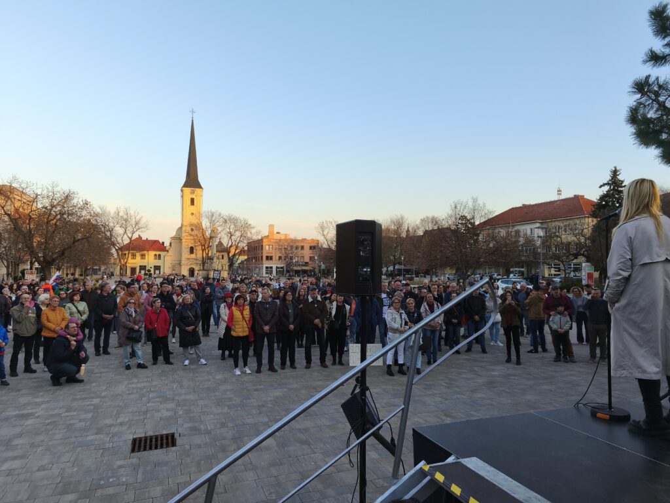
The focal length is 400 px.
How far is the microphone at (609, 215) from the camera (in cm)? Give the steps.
Opposite edges: (599, 219), (621, 208)
Real size parallel to the image plane ≈ 22.9 cm
Size in the image = √((621 − 599)² + (219 − 208)²) = 25 px
Depth = focal length × real size ÷ size in the image = 400 × 22.9 ÷ 25 = 366.4 cm
